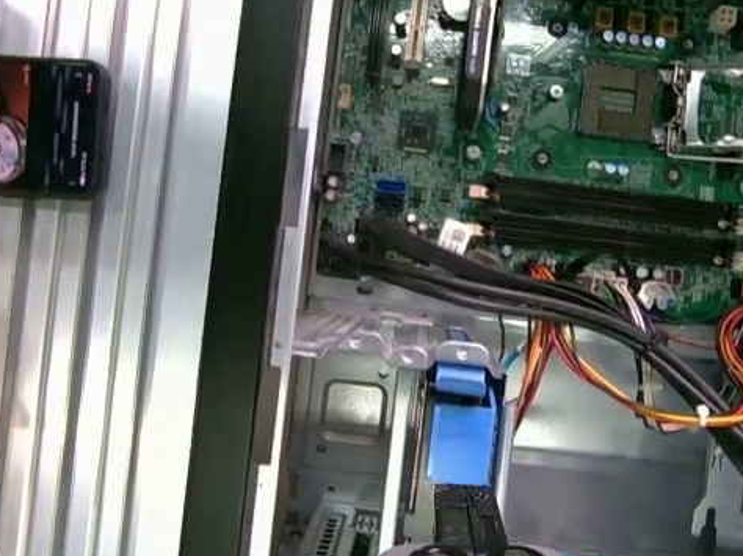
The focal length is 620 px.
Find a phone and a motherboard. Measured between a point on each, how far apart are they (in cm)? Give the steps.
Phone: pixel (16, 124), depth: about 35.2 cm
Motherboard: pixel (563, 86), depth: about 35.1 cm
Offset in the image plane: about 31.4 cm
Depth offset = 35.2 - 35.1 = 0.1 cm
Straight-line distance = sqrt(offset in the image plane^2 + depth offset^2) = sqrt(31.4^2 + 0.1^2) = 31.4 cm
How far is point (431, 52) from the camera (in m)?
0.35
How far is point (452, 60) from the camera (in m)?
0.35
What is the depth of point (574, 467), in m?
0.37
